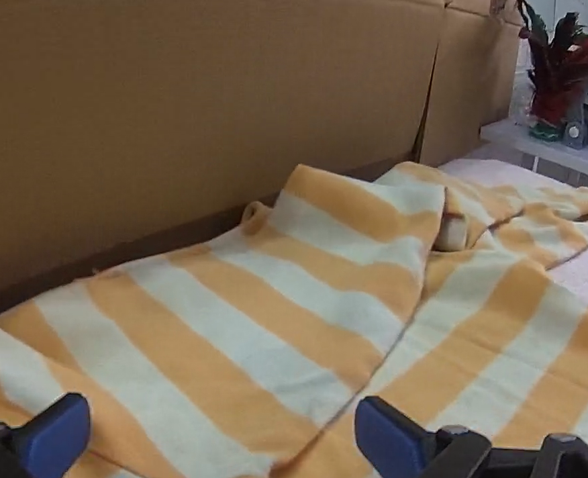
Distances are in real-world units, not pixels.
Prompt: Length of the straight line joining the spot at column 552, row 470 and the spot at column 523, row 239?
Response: Around 27.1 centimetres, point to point.

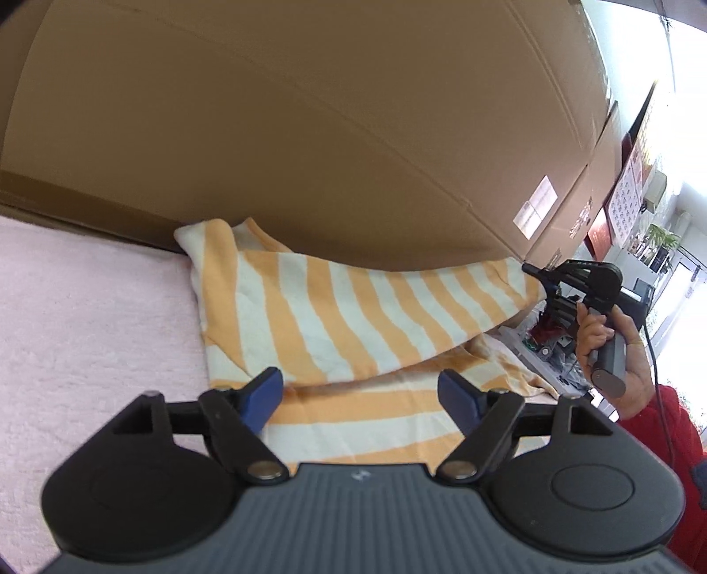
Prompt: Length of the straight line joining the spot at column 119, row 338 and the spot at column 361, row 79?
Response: Around 24.9 centimetres, point to point.

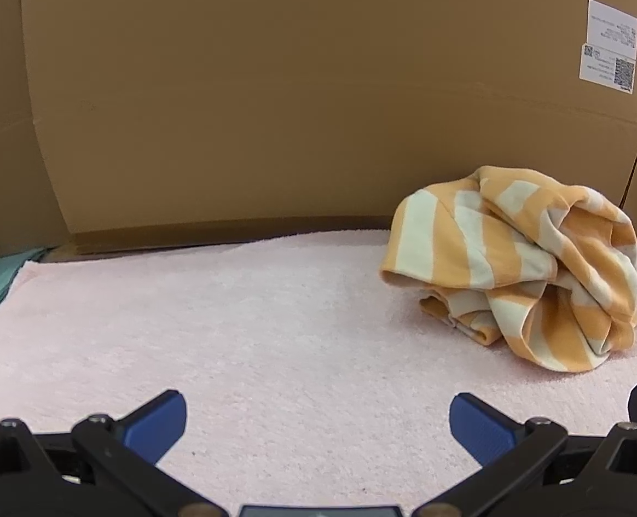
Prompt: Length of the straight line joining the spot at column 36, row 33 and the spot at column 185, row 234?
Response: Around 27.5 centimetres, point to point.

